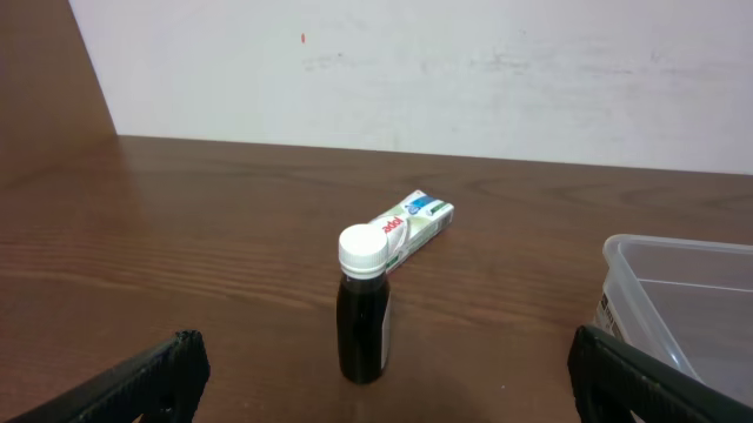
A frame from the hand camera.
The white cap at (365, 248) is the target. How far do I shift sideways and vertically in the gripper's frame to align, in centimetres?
To center the white cap at (365, 248) on the tool axis, the gripper moves 0.7 centimetres left and 4.7 centimetres down.
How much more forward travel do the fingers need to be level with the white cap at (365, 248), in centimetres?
The white cap at (365, 248) is 12.4 centimetres ahead.
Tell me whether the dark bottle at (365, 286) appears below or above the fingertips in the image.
The dark bottle at (365, 286) appears above the fingertips in the image.
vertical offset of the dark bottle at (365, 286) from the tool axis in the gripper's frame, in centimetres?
For the arm to point straight at the dark bottle at (365, 286), its up/down shift in the gripper's own frame is 7.1 centimetres down.
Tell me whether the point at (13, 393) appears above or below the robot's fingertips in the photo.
In the photo, the point at (13, 393) is below the robot's fingertips.
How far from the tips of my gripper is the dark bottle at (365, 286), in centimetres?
The fingertips are 13.9 centimetres from the dark bottle at (365, 286).
